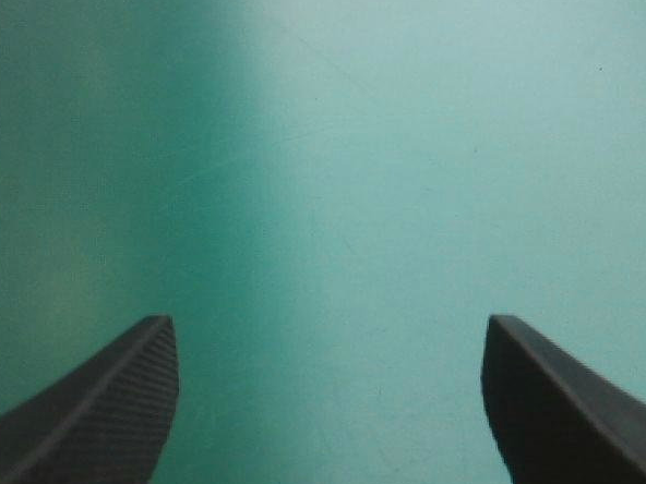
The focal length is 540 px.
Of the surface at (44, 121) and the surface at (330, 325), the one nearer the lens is the surface at (330, 325).
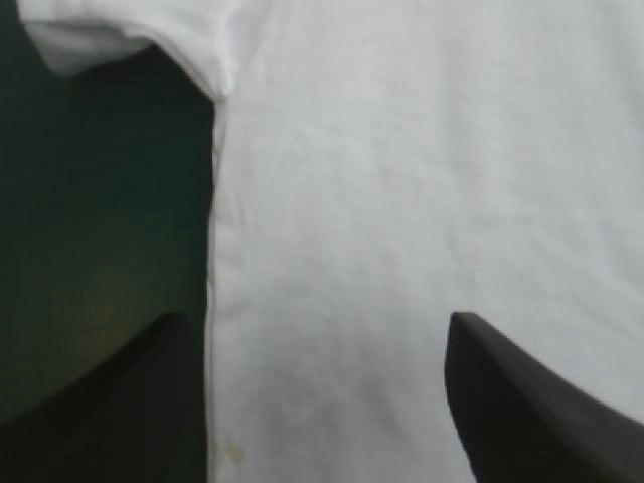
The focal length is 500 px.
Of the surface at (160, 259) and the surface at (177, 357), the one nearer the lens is the surface at (177, 357).
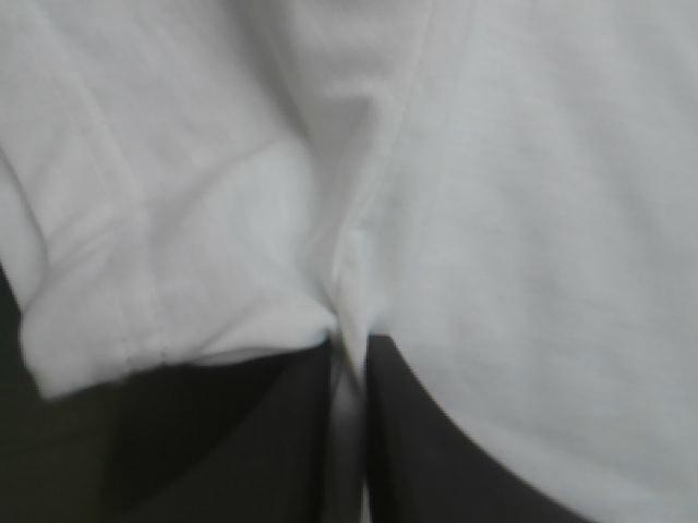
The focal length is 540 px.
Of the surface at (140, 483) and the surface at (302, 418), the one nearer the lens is the surface at (302, 418).
